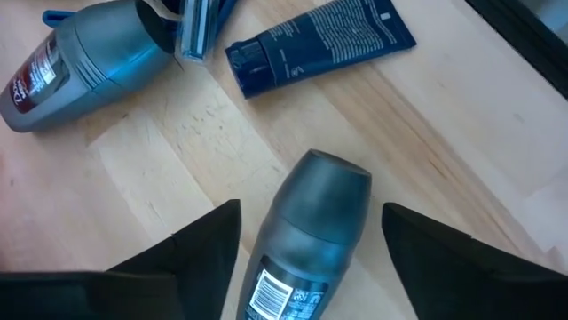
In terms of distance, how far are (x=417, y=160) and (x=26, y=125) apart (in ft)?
0.73

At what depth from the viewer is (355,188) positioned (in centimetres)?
12.2

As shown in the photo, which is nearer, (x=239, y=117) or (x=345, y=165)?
(x=345, y=165)

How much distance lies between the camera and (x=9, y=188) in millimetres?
178

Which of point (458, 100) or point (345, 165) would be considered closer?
point (345, 165)

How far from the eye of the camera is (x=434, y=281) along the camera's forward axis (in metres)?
0.08

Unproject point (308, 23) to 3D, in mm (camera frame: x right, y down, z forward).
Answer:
(12, -74, 153)

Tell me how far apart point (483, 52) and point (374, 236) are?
0.12 meters

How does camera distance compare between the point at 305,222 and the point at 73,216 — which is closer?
the point at 305,222

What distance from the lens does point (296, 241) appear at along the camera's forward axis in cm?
12.1

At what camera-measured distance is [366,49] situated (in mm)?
157

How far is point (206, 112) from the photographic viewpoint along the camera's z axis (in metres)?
0.17

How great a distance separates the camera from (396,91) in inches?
6.61

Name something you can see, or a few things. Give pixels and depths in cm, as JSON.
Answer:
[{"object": "blue razor", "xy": [200, 27], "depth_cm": 16.1}, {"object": "dark blue tube", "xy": [319, 44], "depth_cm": 15.2}, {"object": "grey roll-on bottle", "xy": [312, 227], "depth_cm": 12.1}]

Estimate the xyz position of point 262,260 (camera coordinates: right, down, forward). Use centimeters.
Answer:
(-1.1, 4.3, 12.7)

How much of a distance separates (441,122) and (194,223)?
0.15 meters

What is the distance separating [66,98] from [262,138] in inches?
4.10

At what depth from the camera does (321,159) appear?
0.13m
